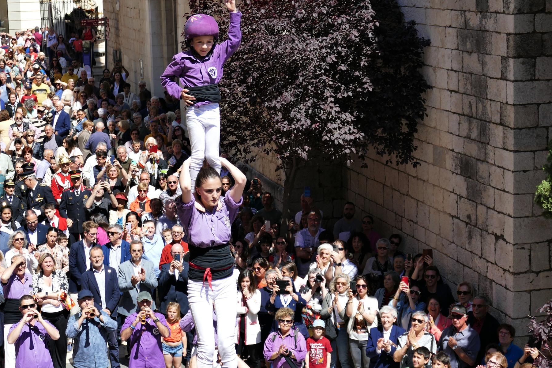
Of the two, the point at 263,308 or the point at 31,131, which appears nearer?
the point at 263,308

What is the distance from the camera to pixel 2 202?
500 inches

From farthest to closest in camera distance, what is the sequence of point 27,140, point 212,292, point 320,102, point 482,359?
point 27,140 → point 320,102 → point 482,359 → point 212,292

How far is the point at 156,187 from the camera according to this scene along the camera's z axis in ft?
46.5

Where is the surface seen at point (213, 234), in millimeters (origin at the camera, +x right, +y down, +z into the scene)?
(-471, 380, 6143)

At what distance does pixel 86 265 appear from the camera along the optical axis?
1061 cm

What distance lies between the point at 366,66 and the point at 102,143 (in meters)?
6.09

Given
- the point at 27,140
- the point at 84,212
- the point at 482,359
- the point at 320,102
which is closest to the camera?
the point at 482,359

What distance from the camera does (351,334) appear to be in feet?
31.5

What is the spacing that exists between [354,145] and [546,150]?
2612mm

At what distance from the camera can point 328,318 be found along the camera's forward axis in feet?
32.2

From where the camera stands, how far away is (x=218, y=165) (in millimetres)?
6616

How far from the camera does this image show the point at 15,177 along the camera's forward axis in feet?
45.8

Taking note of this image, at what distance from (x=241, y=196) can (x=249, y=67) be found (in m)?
4.72

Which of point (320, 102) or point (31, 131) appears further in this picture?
point (31, 131)

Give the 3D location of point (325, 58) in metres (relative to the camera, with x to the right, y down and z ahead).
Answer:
(0.64, -1.62, 10.50)

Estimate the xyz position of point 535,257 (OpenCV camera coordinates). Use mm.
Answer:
(2923, 834, 9230)

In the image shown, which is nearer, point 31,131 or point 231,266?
point 231,266

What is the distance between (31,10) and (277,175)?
2945cm

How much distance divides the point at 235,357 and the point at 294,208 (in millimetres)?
7943

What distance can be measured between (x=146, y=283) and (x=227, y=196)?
433 centimetres

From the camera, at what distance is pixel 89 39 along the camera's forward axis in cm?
2823

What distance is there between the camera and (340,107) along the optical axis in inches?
427
